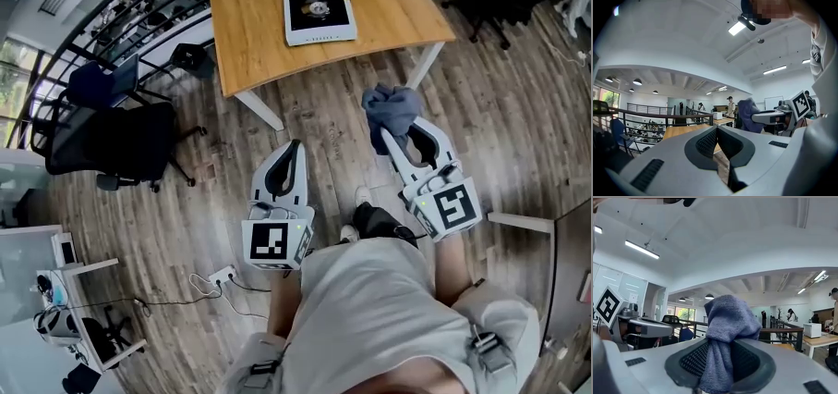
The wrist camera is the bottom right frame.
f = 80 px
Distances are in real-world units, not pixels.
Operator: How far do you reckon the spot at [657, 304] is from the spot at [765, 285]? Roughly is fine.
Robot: Best guess: 711 cm.
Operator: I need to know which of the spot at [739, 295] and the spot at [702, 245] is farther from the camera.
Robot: The spot at [739, 295], I'd say.
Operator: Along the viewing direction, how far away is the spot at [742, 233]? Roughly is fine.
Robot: The spot at [742, 233] sits about 191 cm away.
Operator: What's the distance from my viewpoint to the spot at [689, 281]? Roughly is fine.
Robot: 275 cm or so.
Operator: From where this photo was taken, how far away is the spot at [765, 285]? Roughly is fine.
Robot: The spot at [765, 285] sits about 510 cm away.
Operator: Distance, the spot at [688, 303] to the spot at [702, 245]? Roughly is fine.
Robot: They're about 520 cm apart.
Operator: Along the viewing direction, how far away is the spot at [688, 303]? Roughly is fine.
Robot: It's roughly 679 cm from the lens.
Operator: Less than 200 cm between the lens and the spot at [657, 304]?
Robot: No
